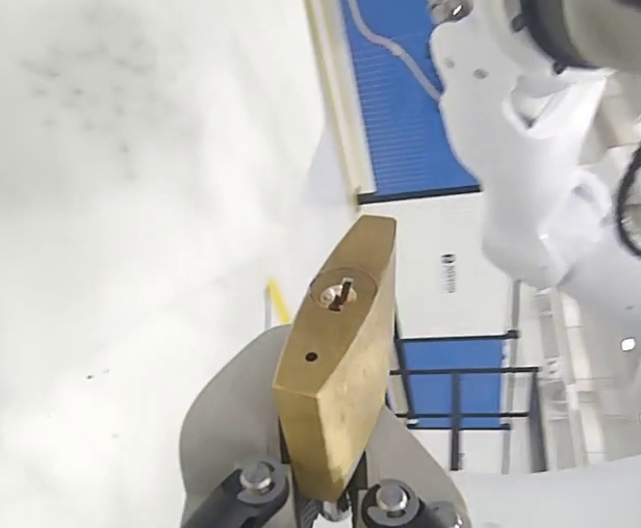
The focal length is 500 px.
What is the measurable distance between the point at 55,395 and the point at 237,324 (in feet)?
0.597

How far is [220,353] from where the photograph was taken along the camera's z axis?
0.352m

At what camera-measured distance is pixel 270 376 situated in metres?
0.104

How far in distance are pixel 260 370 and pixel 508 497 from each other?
39.6 cm

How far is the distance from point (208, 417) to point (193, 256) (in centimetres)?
23.8

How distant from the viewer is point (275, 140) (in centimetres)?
48.6

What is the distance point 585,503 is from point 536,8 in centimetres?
37.0

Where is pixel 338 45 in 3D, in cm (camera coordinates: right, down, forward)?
(11.0, -127.2, 324.6)

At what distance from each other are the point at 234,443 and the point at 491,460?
4584 millimetres

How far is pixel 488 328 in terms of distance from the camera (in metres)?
4.269

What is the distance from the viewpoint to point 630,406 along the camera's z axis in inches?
167.60

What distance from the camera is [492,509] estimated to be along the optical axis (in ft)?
1.296

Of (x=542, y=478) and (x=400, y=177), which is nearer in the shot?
(x=542, y=478)

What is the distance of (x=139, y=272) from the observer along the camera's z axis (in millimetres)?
269

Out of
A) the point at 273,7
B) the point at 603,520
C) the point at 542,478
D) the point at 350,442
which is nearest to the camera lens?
the point at 350,442

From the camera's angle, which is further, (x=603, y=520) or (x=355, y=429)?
(x=603, y=520)

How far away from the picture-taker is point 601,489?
1.262ft

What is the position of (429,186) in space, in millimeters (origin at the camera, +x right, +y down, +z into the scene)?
(776, -541, 3712)

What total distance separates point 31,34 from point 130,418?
0.173 m

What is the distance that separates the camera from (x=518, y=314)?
4057 mm

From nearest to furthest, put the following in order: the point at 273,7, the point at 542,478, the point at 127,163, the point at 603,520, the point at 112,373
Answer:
the point at 112,373 → the point at 127,163 → the point at 603,520 → the point at 542,478 → the point at 273,7

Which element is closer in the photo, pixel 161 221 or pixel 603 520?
pixel 161 221

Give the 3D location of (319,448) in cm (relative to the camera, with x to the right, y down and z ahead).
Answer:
(0.0, 3.4, 8.9)
